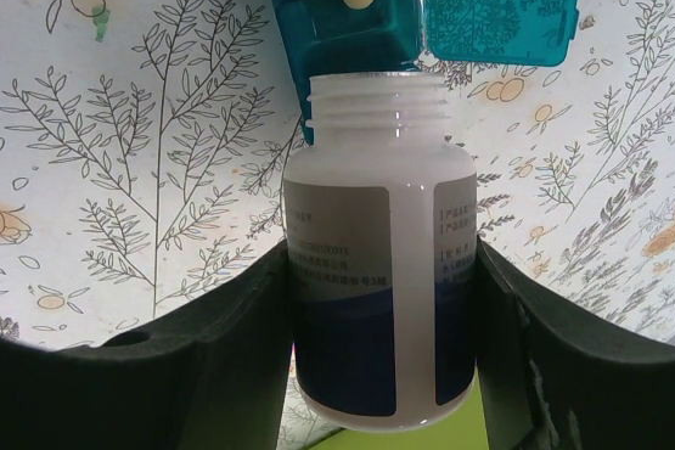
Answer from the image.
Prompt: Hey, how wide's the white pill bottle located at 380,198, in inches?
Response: It's about 1.8 in across.

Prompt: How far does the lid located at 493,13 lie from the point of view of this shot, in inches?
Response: 5.0 in from the camera.

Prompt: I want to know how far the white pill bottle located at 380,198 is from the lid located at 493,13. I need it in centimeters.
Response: Roughly 6.1 cm.

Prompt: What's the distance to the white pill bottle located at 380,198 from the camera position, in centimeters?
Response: Looks like 10.4 cm.

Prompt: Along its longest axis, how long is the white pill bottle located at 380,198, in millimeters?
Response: Around 85 mm long.

